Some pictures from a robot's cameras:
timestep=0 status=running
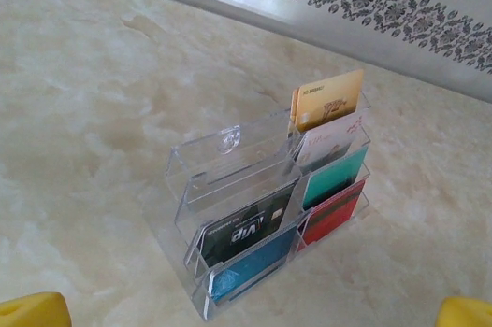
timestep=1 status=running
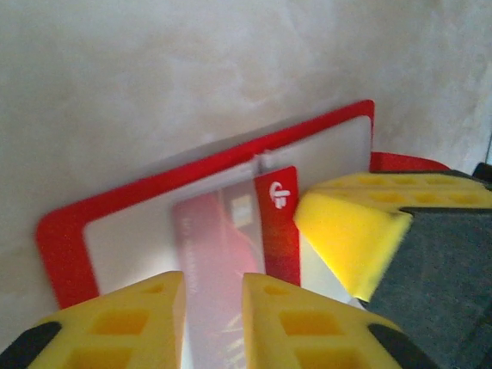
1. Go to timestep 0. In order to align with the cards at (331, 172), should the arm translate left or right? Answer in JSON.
{"value": "right"}
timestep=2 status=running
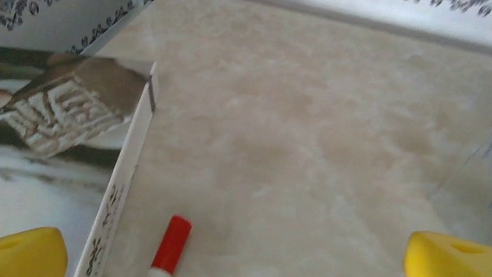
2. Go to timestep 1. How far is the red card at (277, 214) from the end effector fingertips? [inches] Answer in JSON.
{"value_in": 2}
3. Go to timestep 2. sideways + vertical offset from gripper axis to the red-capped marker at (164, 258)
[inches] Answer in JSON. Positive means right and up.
{"right_in": -2, "up_in": -4}
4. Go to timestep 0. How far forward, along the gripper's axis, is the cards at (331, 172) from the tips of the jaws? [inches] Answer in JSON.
{"value_in": 9}
